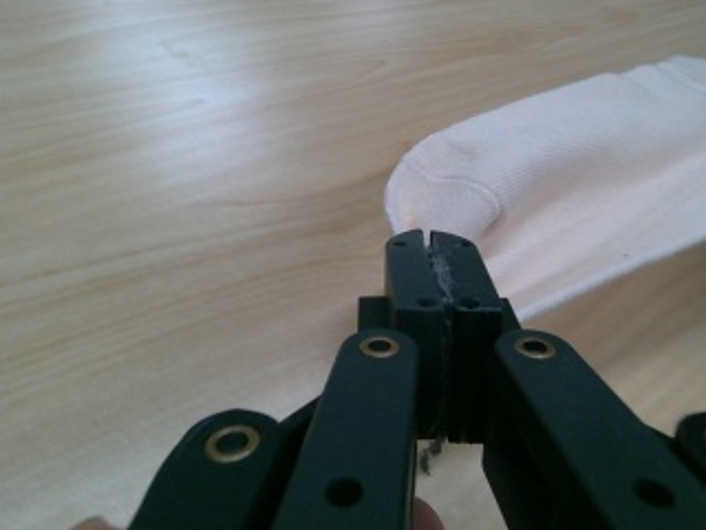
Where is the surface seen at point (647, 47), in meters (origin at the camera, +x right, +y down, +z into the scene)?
(0.202, -0.149, 0.314)

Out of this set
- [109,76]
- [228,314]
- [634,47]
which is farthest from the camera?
[634,47]

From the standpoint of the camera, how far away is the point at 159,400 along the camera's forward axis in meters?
0.136

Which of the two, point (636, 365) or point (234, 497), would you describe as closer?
point (234, 497)

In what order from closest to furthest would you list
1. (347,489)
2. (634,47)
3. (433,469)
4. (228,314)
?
(347,489), (433,469), (228,314), (634,47)

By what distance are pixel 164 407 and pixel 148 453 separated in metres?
0.013

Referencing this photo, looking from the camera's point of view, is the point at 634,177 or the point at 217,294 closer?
the point at 634,177

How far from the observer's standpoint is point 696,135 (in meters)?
0.147

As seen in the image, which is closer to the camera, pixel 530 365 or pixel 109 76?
pixel 530 365

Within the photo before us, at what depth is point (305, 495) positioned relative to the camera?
4.7 cm

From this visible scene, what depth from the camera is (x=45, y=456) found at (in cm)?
12.4

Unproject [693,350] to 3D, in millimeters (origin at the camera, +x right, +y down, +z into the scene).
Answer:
(127, 32, 171)

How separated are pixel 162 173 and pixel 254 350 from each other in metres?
0.083

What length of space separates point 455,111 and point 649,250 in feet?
0.448

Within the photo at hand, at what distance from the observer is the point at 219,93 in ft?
0.717

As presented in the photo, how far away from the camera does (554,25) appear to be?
1.022 ft

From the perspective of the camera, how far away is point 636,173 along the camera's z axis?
138mm

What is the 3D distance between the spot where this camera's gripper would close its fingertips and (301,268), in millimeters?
66

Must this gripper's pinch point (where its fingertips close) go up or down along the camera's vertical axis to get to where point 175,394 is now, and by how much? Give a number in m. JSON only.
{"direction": "down", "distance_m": 0.029}

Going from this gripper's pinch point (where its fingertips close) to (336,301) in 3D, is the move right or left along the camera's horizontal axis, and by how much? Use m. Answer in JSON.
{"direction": "left", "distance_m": 0.021}

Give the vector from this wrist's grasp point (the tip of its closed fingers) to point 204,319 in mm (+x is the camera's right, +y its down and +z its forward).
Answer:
(-62, 9, 40)

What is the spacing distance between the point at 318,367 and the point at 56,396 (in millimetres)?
71

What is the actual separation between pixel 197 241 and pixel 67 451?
2.89 inches

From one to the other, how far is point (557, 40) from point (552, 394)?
1.011 feet

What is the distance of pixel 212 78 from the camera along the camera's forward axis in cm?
22.4

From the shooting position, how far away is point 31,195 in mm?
172

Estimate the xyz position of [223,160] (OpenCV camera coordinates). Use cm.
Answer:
(-5.1, -4.2, 19.4)
